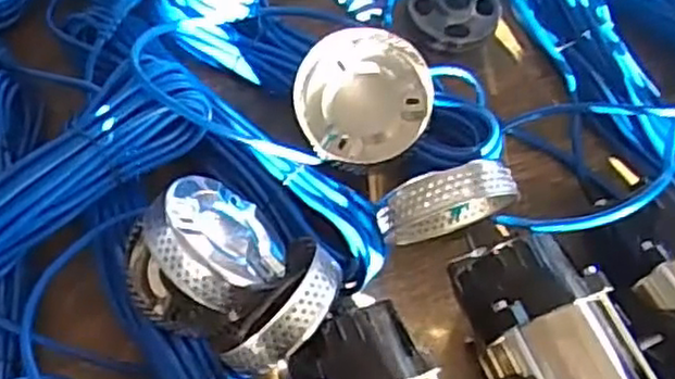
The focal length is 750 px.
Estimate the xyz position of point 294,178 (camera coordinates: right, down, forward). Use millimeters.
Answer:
(-35, -9, 606)

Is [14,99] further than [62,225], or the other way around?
[14,99]

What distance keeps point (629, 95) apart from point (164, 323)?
0.433 meters

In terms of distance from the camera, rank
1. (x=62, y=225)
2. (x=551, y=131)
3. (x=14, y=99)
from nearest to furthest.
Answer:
1. (x=62, y=225)
2. (x=14, y=99)
3. (x=551, y=131)

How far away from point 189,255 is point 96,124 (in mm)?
143

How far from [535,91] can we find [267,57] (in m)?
0.256

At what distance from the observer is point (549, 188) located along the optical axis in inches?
26.74

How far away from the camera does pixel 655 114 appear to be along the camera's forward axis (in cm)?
63.1

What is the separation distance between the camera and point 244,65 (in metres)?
0.678

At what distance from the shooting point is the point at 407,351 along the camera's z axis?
51.1 cm

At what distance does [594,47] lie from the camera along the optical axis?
686mm

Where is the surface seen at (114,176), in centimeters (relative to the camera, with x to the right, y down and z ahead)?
(-17.3, -1.0, 58.3)

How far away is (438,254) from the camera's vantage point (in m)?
0.633

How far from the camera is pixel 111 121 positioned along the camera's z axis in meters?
0.569

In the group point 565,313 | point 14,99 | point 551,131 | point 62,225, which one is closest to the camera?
point 565,313

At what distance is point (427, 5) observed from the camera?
73.0 centimetres

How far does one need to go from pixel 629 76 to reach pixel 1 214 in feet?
1.766

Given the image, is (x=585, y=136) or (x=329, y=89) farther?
(x=585, y=136)

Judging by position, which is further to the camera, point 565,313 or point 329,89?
point 329,89

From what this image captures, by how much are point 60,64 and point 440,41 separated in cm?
36.7

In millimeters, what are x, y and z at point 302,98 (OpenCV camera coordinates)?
(-29, -75, 616)

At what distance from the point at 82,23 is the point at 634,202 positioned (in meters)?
0.489

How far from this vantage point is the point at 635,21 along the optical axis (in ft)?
2.400
